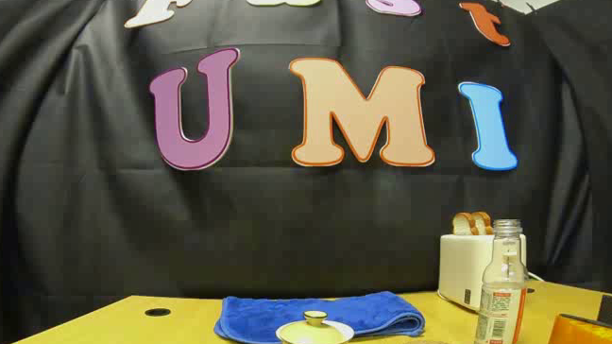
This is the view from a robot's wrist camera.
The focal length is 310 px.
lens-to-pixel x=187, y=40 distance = 0.739m.
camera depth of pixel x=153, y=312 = 0.476m.
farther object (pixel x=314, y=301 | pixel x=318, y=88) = Pixel x=318, y=88.
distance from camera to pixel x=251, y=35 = 0.742m.
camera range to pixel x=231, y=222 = 0.640m.
